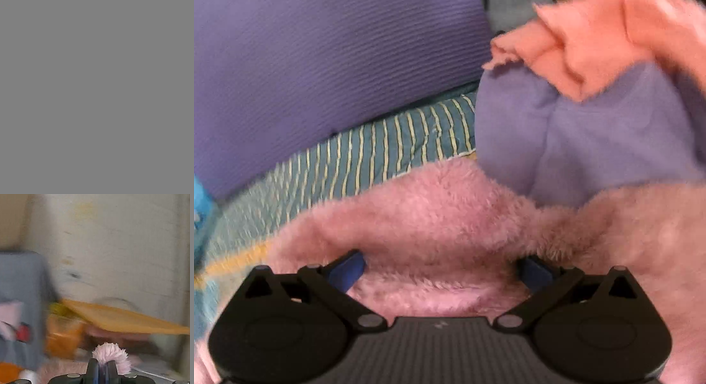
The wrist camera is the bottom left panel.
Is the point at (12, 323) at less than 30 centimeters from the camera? No.
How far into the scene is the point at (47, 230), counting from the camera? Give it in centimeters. Estimated at 76.5 centimeters.
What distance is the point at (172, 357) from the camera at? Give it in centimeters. The camera is 63.9 centimeters from the point at (172, 357).
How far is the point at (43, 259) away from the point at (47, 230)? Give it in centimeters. Roughly 15.4 centimeters in a straight line.
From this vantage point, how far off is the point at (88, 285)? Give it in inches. 32.7 inches or so.
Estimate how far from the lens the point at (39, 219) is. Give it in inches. About 29.6 inches.
